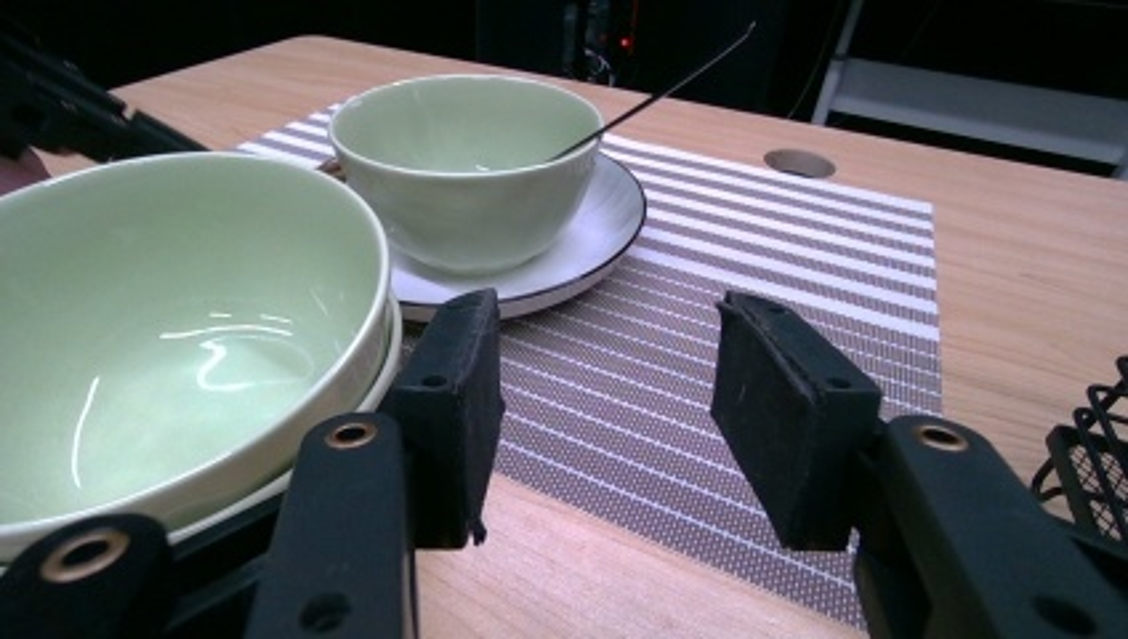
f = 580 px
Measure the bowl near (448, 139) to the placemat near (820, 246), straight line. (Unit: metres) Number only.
0.214
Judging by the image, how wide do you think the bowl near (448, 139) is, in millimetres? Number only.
101
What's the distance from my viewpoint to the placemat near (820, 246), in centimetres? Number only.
32.4
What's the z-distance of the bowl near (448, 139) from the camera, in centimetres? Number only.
31.3
